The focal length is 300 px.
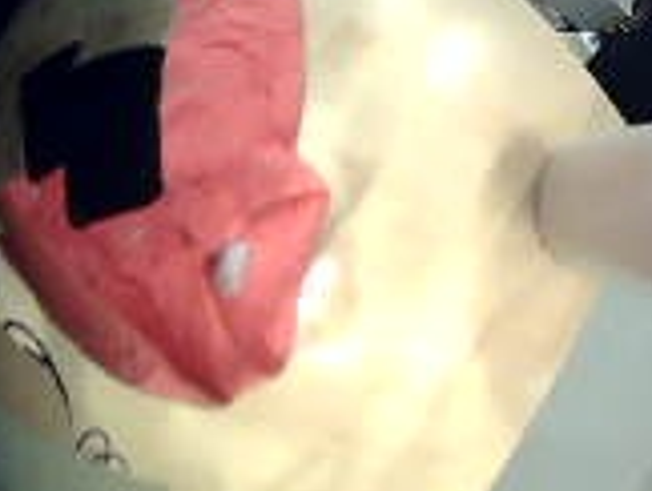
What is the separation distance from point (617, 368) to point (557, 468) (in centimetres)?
33.5

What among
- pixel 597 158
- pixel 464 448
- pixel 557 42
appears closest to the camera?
pixel 597 158

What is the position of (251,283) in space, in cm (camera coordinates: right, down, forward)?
(-4.9, 2.3, 20.8)

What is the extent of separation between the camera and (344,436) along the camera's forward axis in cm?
28.9

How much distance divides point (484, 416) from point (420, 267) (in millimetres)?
210

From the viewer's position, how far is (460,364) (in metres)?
0.28

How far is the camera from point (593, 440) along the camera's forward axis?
44.0cm

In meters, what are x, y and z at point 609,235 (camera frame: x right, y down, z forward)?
(0.215, -0.013, 0.164)

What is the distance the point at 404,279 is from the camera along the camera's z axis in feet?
0.89

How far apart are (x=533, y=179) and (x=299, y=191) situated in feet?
0.75

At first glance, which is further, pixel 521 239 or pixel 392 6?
pixel 521 239

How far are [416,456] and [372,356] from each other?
0.486 feet

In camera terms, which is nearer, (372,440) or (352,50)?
(352,50)

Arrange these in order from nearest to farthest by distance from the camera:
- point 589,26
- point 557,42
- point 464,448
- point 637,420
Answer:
point 557,42
point 464,448
point 637,420
point 589,26

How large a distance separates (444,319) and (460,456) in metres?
0.20

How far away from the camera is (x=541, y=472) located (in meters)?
0.54

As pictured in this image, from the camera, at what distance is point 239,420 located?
0.28 meters

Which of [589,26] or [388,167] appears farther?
[589,26]

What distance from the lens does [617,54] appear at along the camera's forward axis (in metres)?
0.59

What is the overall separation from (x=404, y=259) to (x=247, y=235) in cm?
13.2

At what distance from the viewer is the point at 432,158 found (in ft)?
0.84

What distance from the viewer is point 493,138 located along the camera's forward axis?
0.834ft

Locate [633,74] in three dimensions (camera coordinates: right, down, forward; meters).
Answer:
(0.917, -0.648, 0.569)
